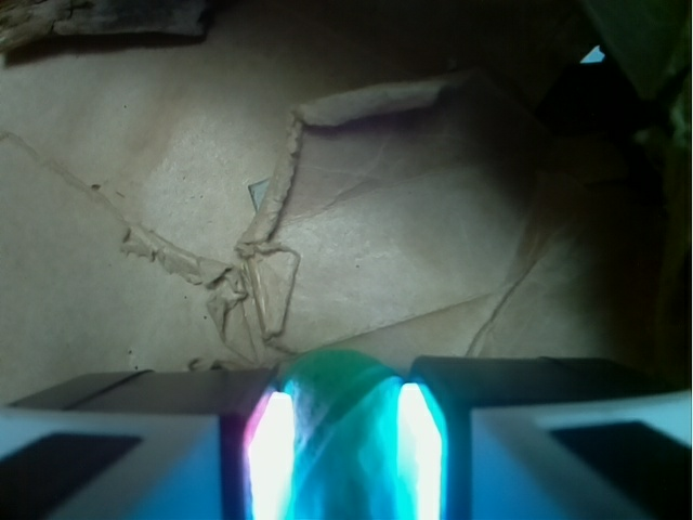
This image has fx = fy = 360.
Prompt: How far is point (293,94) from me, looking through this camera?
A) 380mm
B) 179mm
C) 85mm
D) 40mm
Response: C

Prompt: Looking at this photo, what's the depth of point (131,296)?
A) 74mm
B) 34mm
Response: A

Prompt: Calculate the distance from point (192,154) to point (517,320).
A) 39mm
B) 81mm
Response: B

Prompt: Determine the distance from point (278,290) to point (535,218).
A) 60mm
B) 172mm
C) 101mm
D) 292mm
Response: A

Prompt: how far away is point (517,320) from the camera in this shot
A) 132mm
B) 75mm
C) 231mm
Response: B

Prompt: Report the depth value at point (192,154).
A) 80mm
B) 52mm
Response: A

